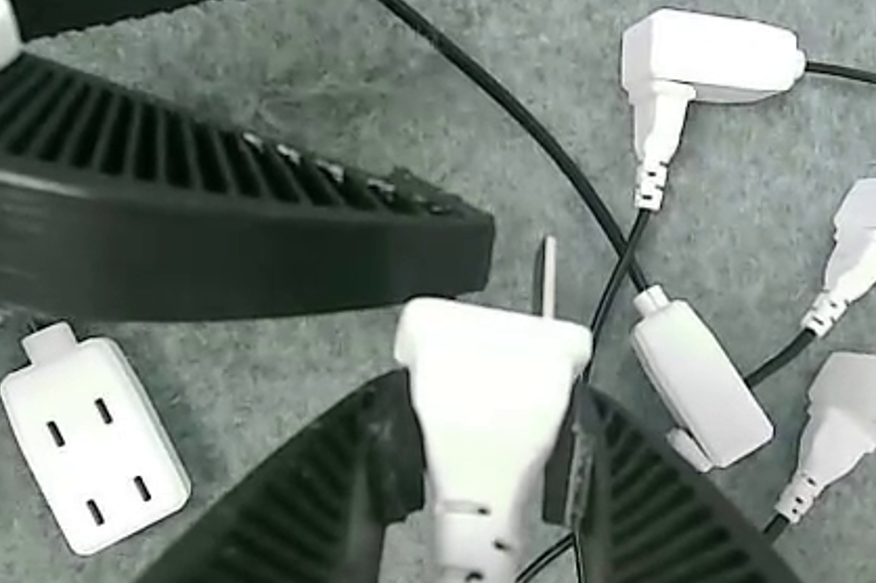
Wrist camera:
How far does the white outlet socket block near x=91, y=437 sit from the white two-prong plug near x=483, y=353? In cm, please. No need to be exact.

16

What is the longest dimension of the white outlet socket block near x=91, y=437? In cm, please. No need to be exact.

6

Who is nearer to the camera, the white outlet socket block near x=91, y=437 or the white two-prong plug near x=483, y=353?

white two-prong plug

